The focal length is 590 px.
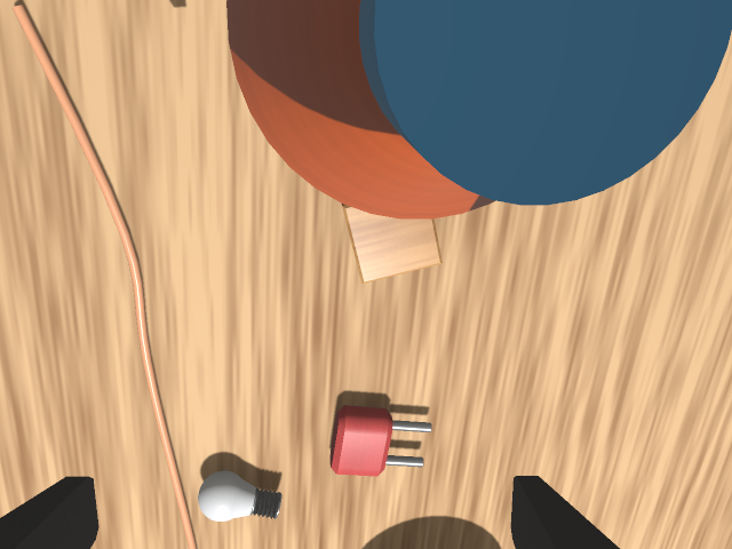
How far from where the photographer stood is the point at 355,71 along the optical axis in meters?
0.069

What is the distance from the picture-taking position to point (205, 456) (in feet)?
0.874

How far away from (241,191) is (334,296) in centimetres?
5.6

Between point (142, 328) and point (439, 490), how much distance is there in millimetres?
159

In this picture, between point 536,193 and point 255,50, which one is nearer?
point 536,193

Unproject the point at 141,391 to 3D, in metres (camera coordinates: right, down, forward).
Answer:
(-0.095, 0.050, 0.251)

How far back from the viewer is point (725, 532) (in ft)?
1.048

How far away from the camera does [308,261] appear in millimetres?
237

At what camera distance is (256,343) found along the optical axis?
248 millimetres

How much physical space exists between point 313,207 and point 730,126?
0.548 feet

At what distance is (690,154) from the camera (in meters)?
0.236

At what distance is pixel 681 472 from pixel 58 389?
29.7cm

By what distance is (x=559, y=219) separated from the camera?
0.241 metres

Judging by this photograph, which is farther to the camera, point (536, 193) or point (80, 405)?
point (80, 405)

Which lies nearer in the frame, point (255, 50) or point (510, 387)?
point (255, 50)

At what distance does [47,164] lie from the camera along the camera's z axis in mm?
212

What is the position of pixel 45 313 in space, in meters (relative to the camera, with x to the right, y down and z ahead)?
(-0.126, 0.016, 0.233)
